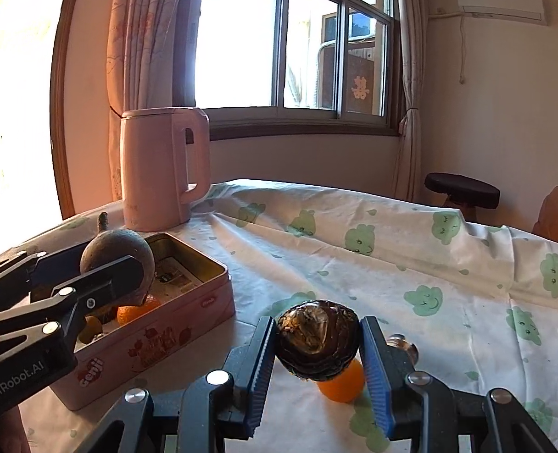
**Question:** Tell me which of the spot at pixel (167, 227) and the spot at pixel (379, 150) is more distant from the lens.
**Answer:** the spot at pixel (379, 150)

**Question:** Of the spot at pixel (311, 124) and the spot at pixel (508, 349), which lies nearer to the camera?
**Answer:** the spot at pixel (508, 349)

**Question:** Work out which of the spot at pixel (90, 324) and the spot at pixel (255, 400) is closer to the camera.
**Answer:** the spot at pixel (255, 400)

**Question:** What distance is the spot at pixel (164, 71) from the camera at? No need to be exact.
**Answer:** 975 mm

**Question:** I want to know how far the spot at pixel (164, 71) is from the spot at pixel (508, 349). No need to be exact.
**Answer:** 1302 mm

